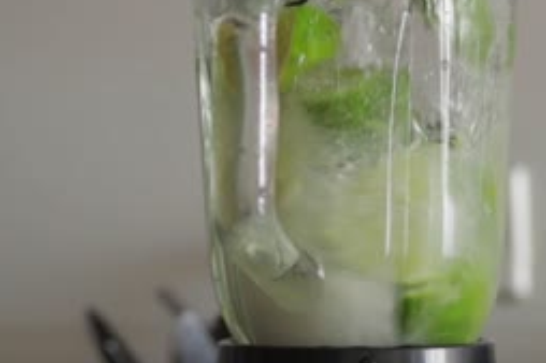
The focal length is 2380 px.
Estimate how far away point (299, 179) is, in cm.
95.3
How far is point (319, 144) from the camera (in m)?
0.95
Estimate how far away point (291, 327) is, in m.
0.95
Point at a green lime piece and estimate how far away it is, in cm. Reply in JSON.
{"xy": [448, 306], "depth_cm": 95.7}
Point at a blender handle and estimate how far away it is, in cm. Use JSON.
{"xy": [261, 65], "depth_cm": 95.6}
